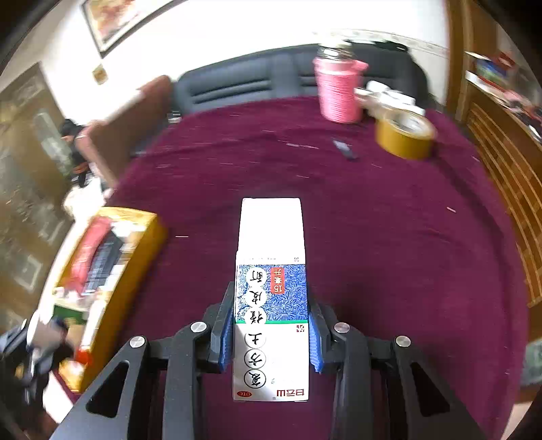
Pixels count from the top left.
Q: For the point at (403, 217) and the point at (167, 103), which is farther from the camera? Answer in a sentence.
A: Out of the point at (403, 217) and the point at (167, 103), the one further from the camera is the point at (167, 103).
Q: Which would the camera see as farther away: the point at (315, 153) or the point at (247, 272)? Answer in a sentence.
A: Out of the point at (315, 153) and the point at (247, 272), the one further from the camera is the point at (315, 153).
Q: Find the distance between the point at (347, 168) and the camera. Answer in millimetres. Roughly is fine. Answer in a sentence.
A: In this image, the depth of the point at (347, 168) is roughly 310 mm.
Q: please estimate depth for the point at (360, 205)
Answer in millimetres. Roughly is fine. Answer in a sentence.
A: The camera depth at the point at (360, 205) is 264 mm.
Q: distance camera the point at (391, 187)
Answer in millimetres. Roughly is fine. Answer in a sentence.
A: The distance between the lens and the point at (391, 187) is 269 mm.
